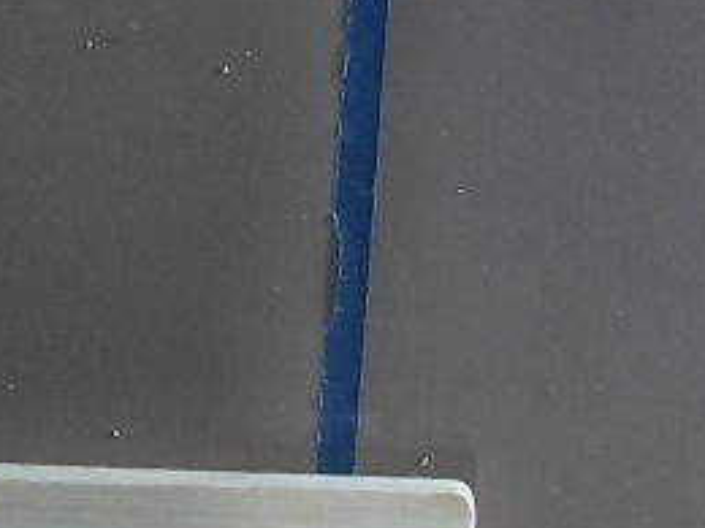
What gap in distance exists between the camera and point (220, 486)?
310 millimetres

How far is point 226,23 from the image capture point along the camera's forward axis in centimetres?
31.7

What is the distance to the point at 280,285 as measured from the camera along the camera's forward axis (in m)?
0.318

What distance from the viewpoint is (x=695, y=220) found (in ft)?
1.013

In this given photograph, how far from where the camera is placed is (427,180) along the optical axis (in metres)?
0.314

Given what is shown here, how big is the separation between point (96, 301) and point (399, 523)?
9.4cm

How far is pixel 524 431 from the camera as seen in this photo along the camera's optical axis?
0.314 metres

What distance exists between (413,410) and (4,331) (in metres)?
0.105

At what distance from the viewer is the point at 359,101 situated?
31.5 cm

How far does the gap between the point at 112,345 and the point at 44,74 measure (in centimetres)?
7.0

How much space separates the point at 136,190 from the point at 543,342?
10.9 centimetres

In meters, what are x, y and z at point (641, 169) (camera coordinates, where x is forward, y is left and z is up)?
(0.309, -0.073, 0.024)

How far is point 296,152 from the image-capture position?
1.039 feet

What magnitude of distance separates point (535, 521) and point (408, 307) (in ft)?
0.208

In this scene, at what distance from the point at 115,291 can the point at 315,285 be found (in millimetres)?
50

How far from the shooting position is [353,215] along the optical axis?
316 millimetres

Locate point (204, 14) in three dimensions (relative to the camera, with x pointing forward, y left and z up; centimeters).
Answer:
(31.7, 3.6, 6.2)

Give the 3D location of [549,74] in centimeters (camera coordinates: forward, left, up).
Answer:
(31.0, -4.9, 4.8)
